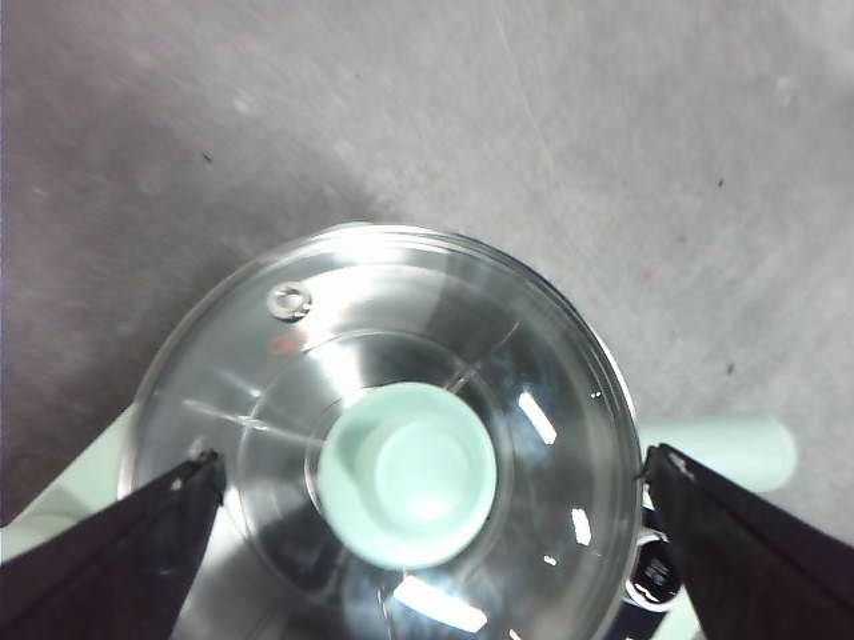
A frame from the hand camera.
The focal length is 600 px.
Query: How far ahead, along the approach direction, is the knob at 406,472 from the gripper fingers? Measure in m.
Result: 0.017 metres
